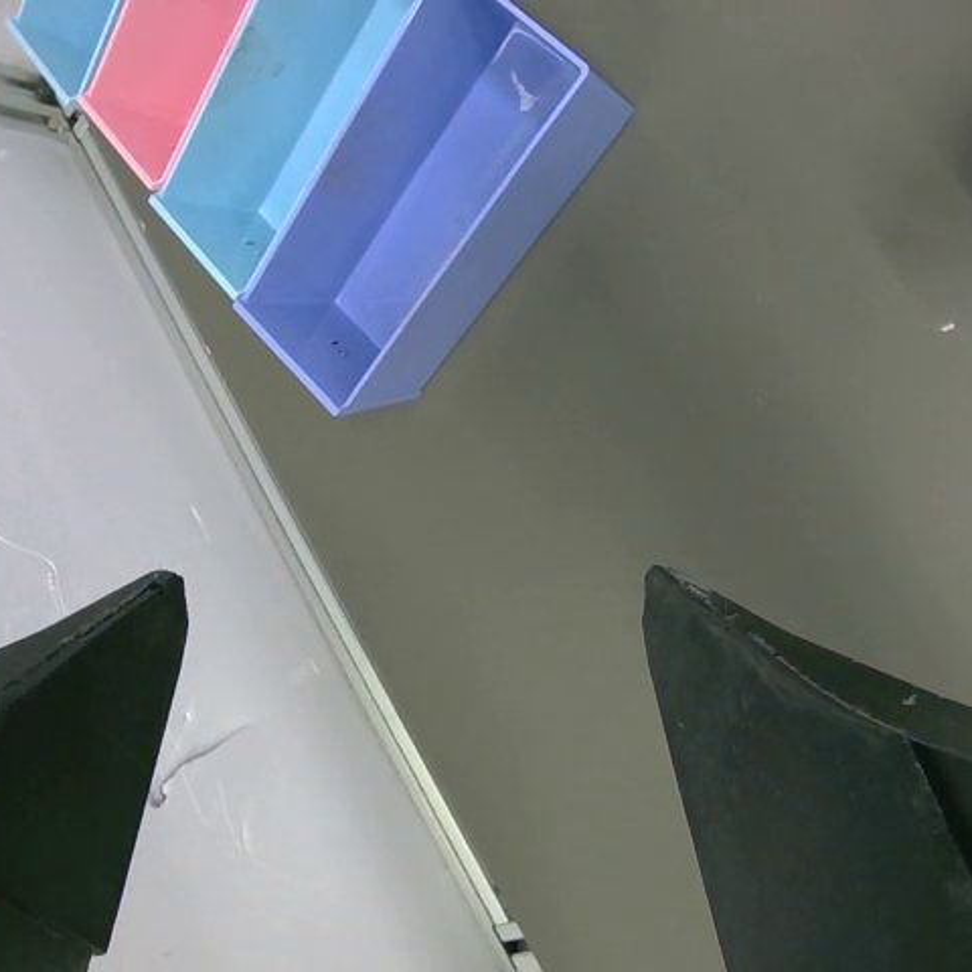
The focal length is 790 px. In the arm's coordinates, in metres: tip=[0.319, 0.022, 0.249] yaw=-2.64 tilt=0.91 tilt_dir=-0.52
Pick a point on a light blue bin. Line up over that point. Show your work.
Light blue bin: at (302, 65)
Spot straight below the gripper: (717, 473)
Error right in the picture ≈ -0.190 m
Error up in the picture ≈ 0.192 m
Picture right, in the arm's axes = (cos(yaw), sin(yaw)) = (cos(-2.64), sin(-2.64)) = (-0.877, -0.481)
Picture up, in the arm's axes = (-sin(yaw), cos(yaw)) = (0.481, -0.877)
Move = error right × picture right + error up × picture up = -0.190 × (-0.877, -0.481) + 0.192 × (0.481, -0.877) = (0.259, -0.077) m
New position = tip + move = (0.319, 0.022) + (0.259, -0.077) = (0.578, -0.055) m
Length of the move = √(0.259² + (-0.077)²) = 0.270 m
Lined up to begin with (within 0.02 m)? 0.270 ≥ 0.02, so no
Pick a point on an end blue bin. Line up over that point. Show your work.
End blue bin: at (482, 122)
Spot straight below the gripper: (717, 473)
Error right in the picture ≈ -0.106 m
Error up in the picture ≈ 0.158 m
Picture right, in the arm's axes = (cos(yaw), sin(yaw)) = (cos(-2.64), sin(-2.64)) = (-0.877, -0.481)
Picture up, in the arm's axes = (-sin(yaw), cos(yaw)) = (0.481, -0.877)
Move = error right × picture right + error up × picture up = -0.106 × (-0.877, -0.481) + 0.158 × (0.481, -0.877) = (0.169, -0.088) m
New position = tip + move = (0.319, 0.022) + (0.169, -0.088) = (0.488, -0.066) m
Length of the move = √(0.169² + (-0.088)²) = 0.191 m
Lined up to begin with (within 0.02 m)? 0.191 ≥ 0.02, so no
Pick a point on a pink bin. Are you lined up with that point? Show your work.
Pink bin: at (167, 49)
Spot straight below the gripper: (717, 473)
Error right in the picture ≈ -0.272 m
Error up in the picture ≈ 0.214 m
Picture right, in the arm's axes = (cos(yaw), sin(yaw)) = (cos(-2.64), sin(-2.64)) = (-0.877, -0.481)
Picture up, in the arm's axes = (-sin(yaw), cos(yaw)) = (0.481, -0.877)
Move = error right × picture right + error up × picture up = -0.272 × (-0.877, -0.481) + 0.214 × (0.481, -0.877) = (0.341, -0.057) m
New position = tip + move = (0.319, 0.022) + (0.341, -0.057) = (0.660, -0.035) m
Length of the move = √(0.341² + (-0.057)²) = 0.346 m
Lined up (within 0.02 m)? 0.346 ≥ 0.02, so no
